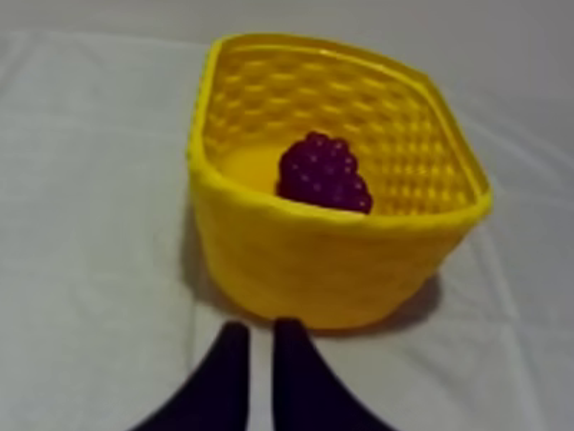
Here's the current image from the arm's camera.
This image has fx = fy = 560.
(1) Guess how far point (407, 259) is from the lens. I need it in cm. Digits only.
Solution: 30.3
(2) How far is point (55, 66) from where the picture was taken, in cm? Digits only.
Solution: 54.7
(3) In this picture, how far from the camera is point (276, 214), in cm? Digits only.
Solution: 27.3
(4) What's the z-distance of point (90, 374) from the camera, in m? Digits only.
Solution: 0.296
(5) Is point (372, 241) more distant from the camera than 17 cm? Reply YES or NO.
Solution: YES
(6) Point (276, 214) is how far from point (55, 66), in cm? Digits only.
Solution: 40.1
